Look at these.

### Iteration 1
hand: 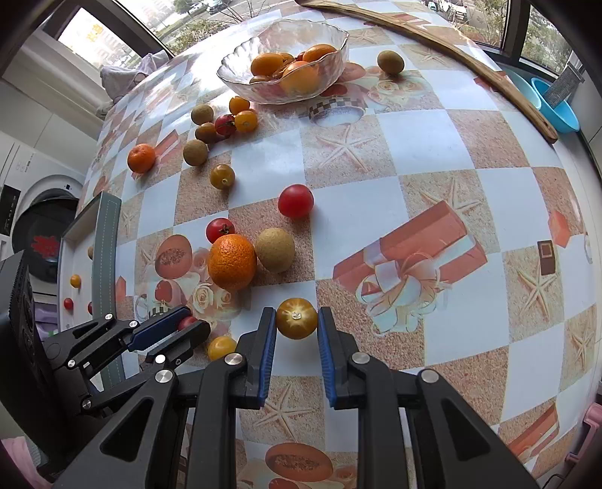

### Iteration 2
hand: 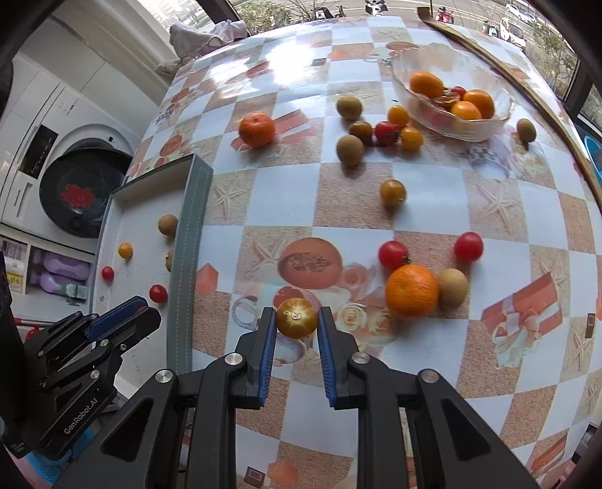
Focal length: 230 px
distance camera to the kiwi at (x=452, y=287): 12.3 centimetres
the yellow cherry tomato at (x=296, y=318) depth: 11.4 centimetres
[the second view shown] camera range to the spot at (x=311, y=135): 21.2 centimetres
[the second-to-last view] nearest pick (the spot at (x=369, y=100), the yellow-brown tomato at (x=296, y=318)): The yellow-brown tomato at (x=296, y=318)
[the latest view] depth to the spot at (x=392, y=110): 16.9 centimetres
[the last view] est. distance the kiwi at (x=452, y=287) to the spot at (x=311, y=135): 18.9 centimetres
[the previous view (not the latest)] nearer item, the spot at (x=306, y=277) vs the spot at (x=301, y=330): The spot at (x=301, y=330)
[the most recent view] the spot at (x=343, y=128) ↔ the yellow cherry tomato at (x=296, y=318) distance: 18.8 centimetres
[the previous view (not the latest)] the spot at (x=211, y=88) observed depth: 23.6 centimetres
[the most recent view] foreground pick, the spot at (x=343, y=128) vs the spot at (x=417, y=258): The spot at (x=417, y=258)
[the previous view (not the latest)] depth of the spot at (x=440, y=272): 12.3 centimetres
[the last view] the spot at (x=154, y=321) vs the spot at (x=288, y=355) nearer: The spot at (x=154, y=321)
